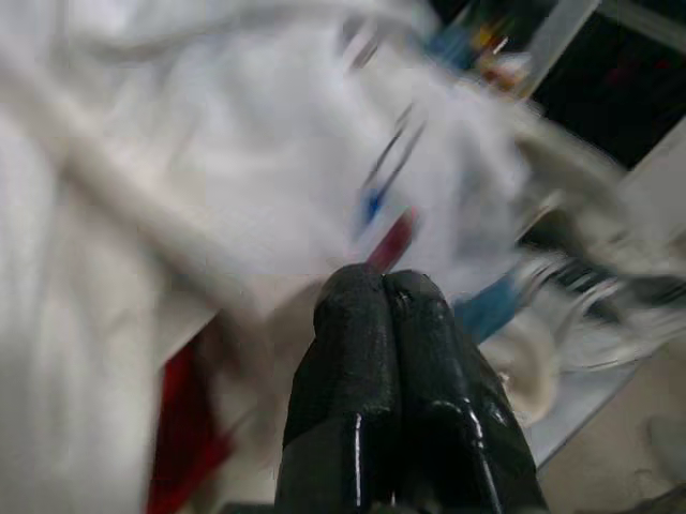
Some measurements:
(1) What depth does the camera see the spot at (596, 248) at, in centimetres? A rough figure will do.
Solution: About 32 centimetres.
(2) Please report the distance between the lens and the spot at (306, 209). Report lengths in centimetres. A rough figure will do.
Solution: About 11 centimetres.
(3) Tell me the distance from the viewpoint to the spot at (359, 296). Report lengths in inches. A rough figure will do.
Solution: About 3 inches.
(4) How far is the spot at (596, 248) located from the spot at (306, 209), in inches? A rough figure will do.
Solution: About 11 inches.
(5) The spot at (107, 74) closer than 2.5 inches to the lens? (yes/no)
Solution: No.
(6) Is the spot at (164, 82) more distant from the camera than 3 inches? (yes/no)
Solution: Yes.
